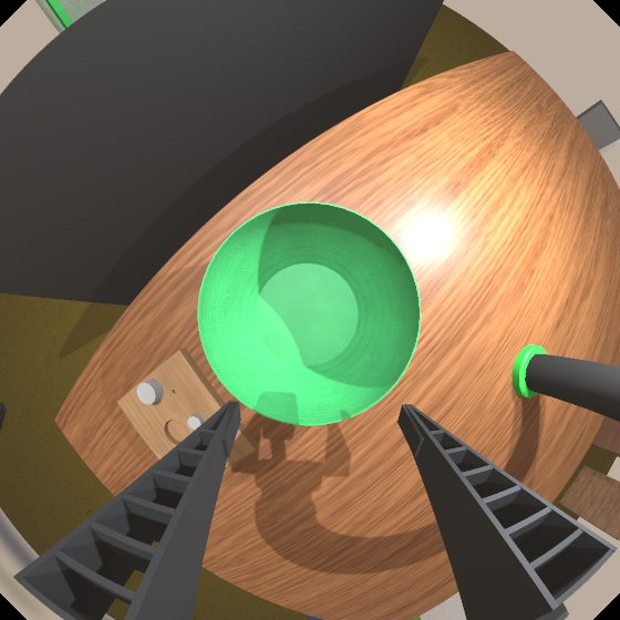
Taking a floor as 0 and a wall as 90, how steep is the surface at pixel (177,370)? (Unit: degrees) approx. 0°
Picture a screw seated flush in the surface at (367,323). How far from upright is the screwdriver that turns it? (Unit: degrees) approx. 54°
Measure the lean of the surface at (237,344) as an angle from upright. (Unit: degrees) approx. 29°
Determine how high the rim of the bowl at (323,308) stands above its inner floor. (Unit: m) approx. 0.087m
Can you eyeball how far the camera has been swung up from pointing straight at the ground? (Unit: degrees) approx. 4°
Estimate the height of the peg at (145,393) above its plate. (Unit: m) approx. 0.022m
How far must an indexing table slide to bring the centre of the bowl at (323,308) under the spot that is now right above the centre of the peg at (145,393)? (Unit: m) approx. 0.217m
